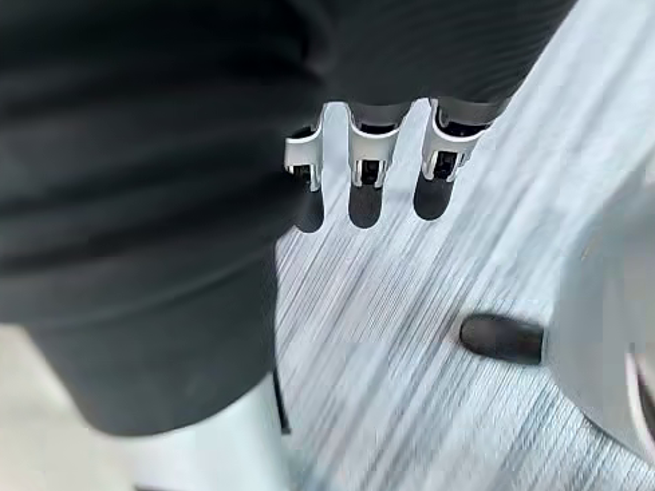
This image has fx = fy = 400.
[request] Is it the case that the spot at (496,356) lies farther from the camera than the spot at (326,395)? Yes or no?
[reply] No.
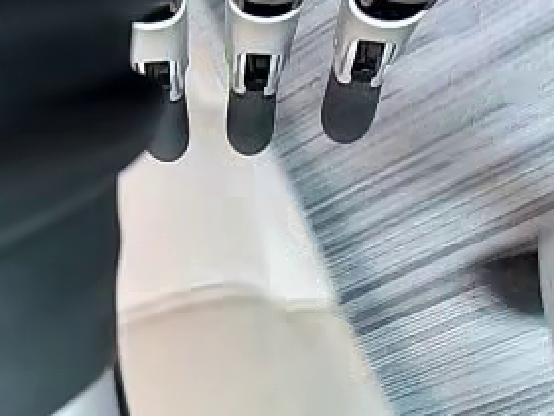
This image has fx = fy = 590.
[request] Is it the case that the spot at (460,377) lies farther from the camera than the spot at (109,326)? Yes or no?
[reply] Yes.
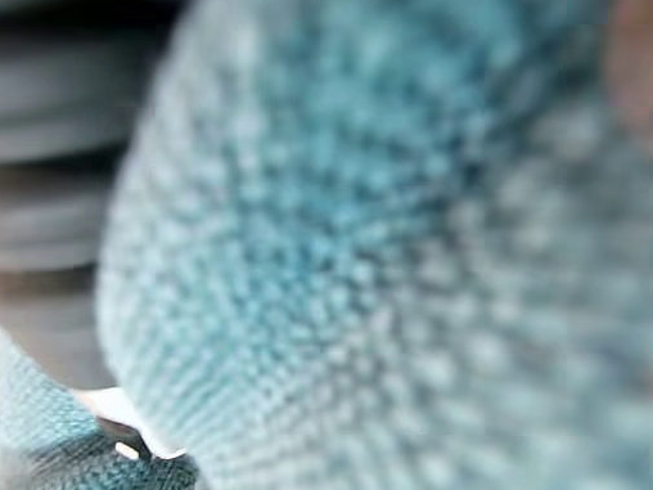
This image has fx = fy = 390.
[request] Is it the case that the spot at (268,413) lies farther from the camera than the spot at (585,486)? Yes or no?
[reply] Yes.
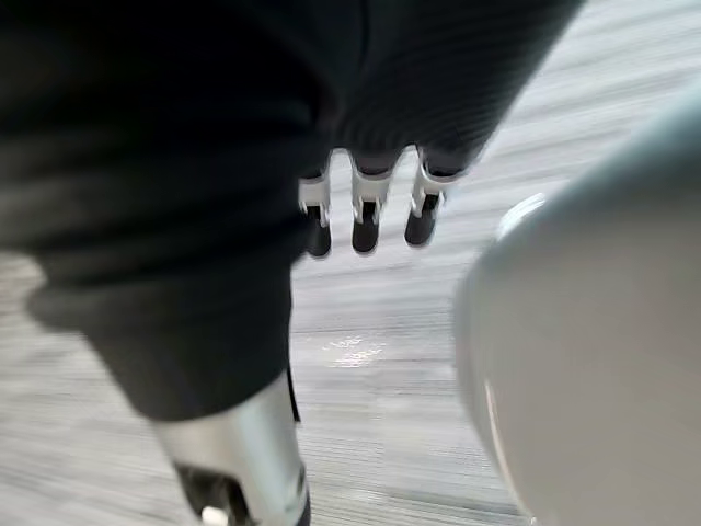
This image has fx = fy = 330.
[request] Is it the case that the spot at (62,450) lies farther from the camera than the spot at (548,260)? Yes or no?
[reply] Yes.
